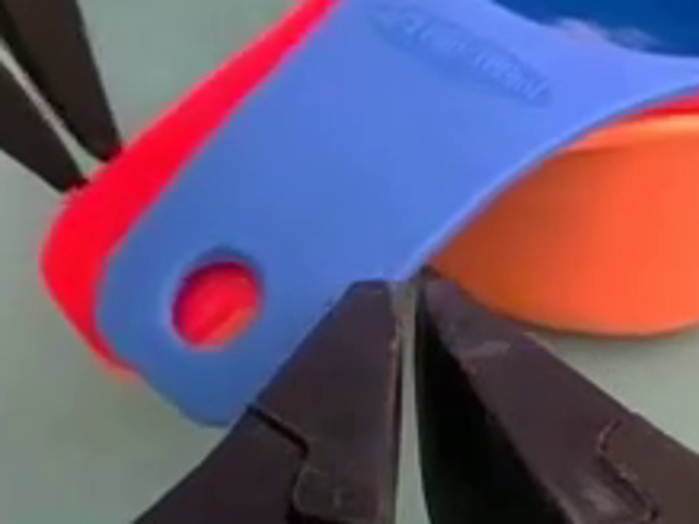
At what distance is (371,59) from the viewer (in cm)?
12.9

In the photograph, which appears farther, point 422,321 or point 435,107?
point 435,107

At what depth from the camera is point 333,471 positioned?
0.068 m

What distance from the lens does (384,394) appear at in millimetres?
80

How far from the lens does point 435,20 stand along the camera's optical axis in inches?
5.22

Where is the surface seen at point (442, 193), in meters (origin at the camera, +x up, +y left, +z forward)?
(0.008, -0.010, 0.117)

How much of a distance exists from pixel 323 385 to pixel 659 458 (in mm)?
25

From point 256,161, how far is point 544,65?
0.037 m

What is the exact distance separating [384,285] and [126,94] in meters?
0.124

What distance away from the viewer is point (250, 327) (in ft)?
0.371

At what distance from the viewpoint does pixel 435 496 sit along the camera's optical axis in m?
0.095

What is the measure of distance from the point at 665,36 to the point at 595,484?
0.476ft

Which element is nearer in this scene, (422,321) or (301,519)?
(301,519)

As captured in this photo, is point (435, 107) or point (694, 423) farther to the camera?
point (694, 423)

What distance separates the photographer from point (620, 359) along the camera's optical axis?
0.173m

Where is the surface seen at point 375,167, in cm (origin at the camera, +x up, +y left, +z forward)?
(1.1, -0.3, 12.0)

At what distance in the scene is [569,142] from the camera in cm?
12.1

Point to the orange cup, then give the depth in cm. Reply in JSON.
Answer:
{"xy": [687, 215], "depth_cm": 14.6}
